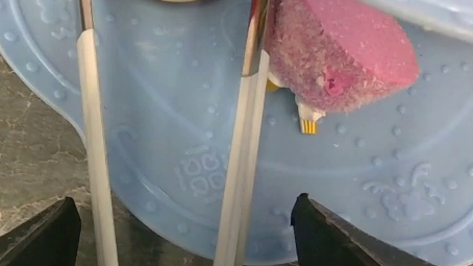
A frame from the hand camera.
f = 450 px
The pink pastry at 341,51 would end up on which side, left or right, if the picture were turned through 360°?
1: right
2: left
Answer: 1
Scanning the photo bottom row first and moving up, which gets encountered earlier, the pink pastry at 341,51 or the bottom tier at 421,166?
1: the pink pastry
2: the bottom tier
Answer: 2
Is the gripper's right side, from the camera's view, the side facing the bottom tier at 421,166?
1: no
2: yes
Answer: 2
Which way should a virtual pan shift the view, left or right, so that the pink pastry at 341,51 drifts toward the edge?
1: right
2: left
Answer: 2
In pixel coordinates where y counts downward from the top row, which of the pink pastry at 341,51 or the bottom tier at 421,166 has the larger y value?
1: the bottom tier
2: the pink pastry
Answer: 1
